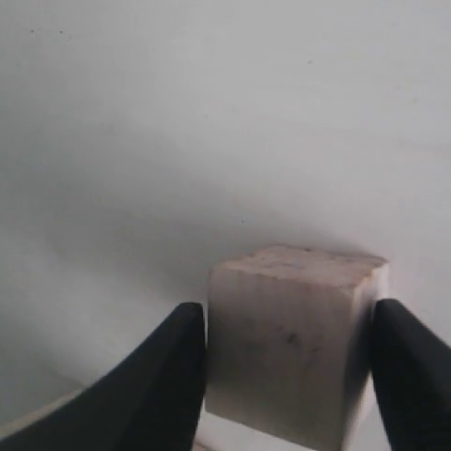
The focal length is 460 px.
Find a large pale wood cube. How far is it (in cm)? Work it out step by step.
Position in the image: (291, 309)
Edges: (208, 337), (366, 356)
Apparent size = sqrt((366 - 208)^2 + (356 - 337)^2) = 159 px
Physical size: about 3.9 cm
Depth = focal length * physical size / apparent size = 460 * 3.9 / 159 = 11.3 cm
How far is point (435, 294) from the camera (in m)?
0.132
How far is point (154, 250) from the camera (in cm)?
17.6
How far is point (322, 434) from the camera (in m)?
0.104
